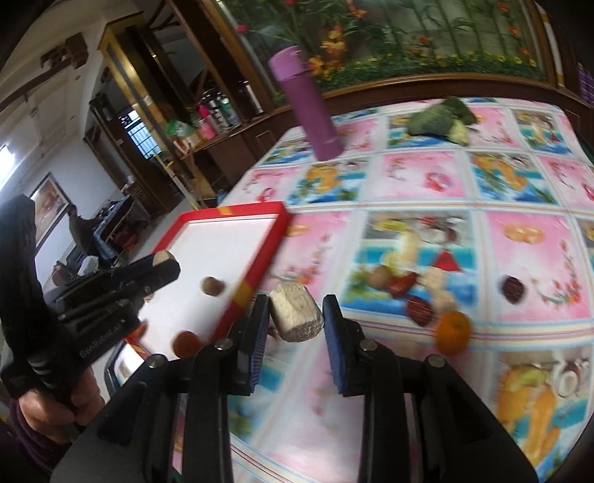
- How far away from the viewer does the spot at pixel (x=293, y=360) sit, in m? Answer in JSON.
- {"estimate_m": 0.176}
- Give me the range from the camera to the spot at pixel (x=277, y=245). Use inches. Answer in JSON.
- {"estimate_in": 11.2}
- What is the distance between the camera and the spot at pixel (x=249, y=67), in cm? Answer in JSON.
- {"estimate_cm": 106.9}
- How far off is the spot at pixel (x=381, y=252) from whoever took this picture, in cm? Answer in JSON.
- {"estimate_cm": 21.4}
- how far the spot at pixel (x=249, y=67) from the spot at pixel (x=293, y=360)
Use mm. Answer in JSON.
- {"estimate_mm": 1505}
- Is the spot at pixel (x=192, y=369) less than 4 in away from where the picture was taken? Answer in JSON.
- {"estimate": true}
